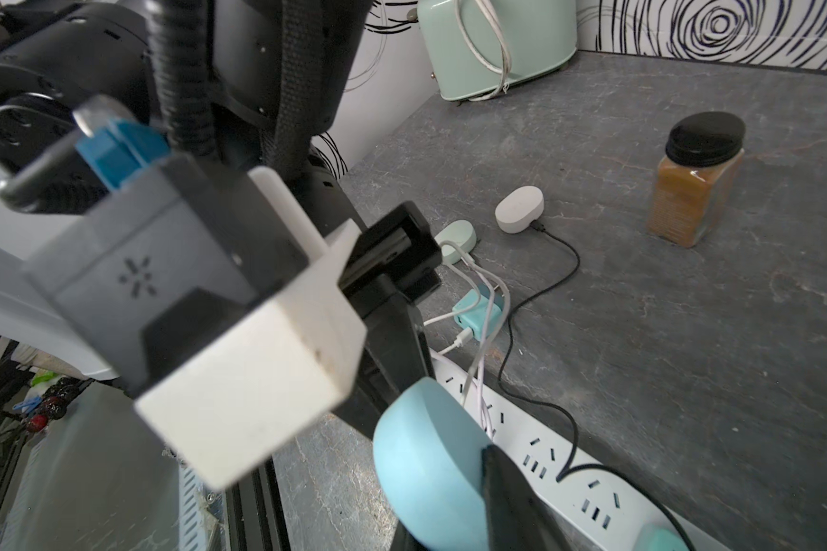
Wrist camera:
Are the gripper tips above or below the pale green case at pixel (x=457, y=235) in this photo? below
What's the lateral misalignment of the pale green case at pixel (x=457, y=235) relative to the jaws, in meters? right 0.057 m
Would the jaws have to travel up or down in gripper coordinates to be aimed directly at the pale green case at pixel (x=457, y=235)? down
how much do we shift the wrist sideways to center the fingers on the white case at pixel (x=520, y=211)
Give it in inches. right 5.7 in
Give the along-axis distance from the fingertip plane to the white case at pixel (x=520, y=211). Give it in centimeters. approximately 35.1 cm
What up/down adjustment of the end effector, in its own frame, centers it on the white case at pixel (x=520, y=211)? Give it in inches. down 1.8 in
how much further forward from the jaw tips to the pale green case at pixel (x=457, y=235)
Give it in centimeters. approximately 31.5 cm
